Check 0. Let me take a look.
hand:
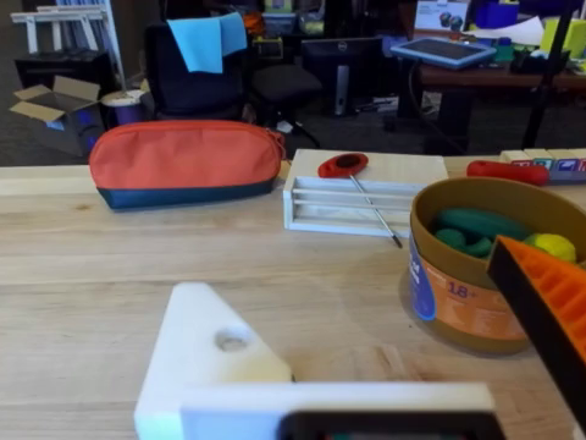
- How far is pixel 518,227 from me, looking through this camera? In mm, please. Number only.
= 394
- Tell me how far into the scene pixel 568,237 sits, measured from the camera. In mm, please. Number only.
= 373
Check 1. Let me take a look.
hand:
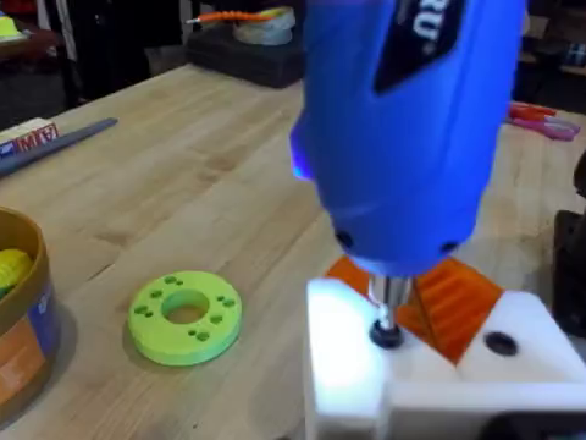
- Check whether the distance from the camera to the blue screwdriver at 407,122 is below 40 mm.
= No.
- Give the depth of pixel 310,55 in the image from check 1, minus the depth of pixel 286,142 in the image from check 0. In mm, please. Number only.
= -2829
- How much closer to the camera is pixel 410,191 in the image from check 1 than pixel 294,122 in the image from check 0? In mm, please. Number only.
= 2924
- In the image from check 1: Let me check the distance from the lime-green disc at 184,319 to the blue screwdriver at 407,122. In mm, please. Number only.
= 315
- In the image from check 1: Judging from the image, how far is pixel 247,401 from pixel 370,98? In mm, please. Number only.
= 277
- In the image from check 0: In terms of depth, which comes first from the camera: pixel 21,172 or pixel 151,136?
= pixel 151,136
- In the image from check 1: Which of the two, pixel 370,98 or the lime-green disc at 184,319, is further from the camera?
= lime-green disc at 184,319
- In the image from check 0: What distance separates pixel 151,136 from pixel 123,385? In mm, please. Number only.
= 308
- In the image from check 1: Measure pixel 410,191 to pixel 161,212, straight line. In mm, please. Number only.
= 433
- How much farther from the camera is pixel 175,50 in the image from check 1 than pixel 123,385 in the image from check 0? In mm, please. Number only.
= 2140
